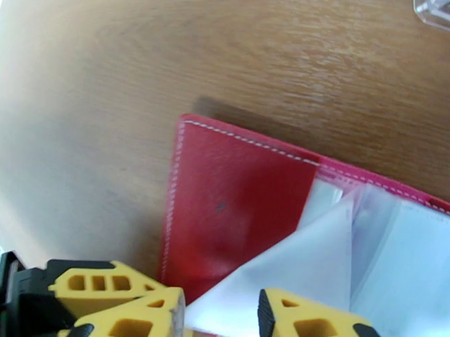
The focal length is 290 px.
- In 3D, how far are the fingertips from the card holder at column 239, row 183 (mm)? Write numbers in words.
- Forty-two millimetres
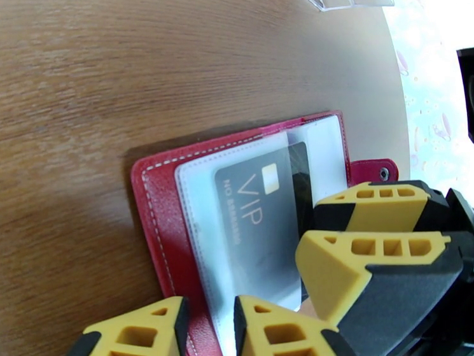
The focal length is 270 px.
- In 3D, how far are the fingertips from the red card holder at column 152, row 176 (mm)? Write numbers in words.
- Fifty-two millimetres
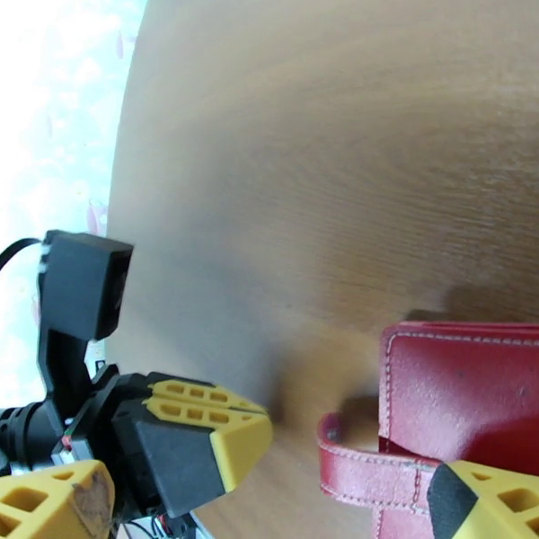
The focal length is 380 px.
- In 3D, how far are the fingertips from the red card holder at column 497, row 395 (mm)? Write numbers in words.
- Sixty-one millimetres
